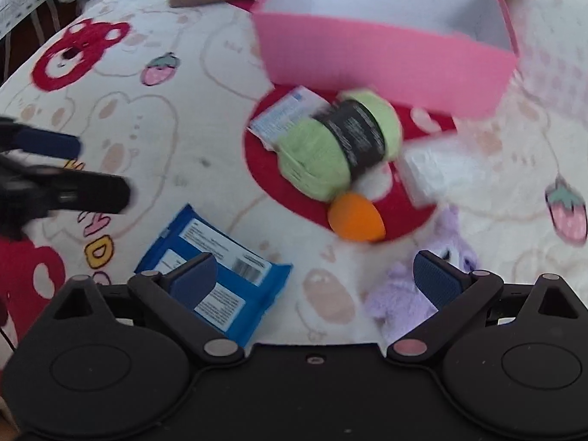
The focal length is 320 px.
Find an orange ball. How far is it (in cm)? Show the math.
Pixel: (355, 220)
Opposite edges: (328, 217), (381, 217)
Size in pixels = 381 − 328 = 53 px
Real size ≈ 4.5 cm
Depth = focal length × real size / size in pixels = 320 × 4.5 / 53 = 27.2 cm
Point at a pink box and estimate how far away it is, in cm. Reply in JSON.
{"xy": [420, 32], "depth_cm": 26.3}
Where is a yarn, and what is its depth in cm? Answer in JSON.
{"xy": [312, 160], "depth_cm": 25.8}
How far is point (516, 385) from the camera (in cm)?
4.0
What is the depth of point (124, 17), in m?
0.515
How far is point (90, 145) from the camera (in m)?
0.348
